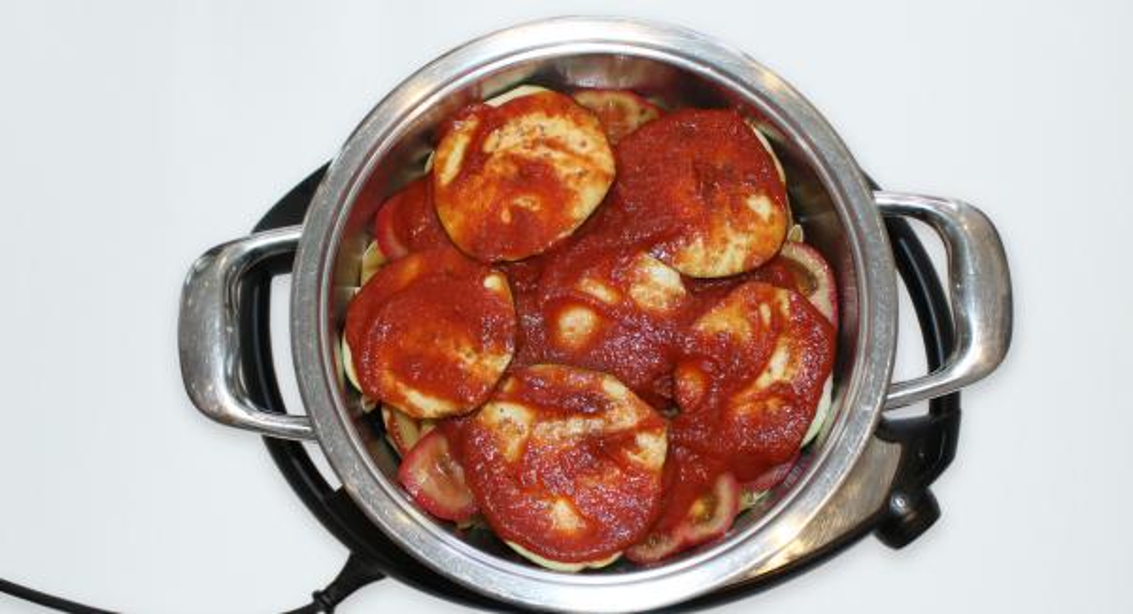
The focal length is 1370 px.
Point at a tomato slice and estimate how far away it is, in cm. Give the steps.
Position in the image: (693, 524)
Endpoints: (635, 562), (739, 490)
Size in pixels = √((739 − 635)² + (562 − 490)²) = 126 px
True size ≈ 5.1 cm
Depth = focal length × true size ÷ size in pixels = 1370 × 5.1 ÷ 126 = 55.5 cm
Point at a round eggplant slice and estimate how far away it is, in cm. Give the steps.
Position in the image: (565, 463)
Endpoints: (491, 399), (644, 531)
Size in pixels = √((644 − 491)² + (531 − 399)²) = 202 px
True size ≈ 7.9 cm
Depth = focal length × true size ÷ size in pixels = 1370 × 7.9 ÷ 202 = 53.6 cm
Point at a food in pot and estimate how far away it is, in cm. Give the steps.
Position in the image: (593, 325)
Endpoints: (363, 197), (809, 439)
Size in pixels = √((809 − 363)² + (439 − 197)²) = 507 px
True size ≈ 20.3 cm
Depth = focal length × true size ÷ size in pixels = 1370 × 20.3 ÷ 507 = 54.9 cm
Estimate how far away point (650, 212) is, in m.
0.560
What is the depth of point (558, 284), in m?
0.553
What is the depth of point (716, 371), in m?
0.547
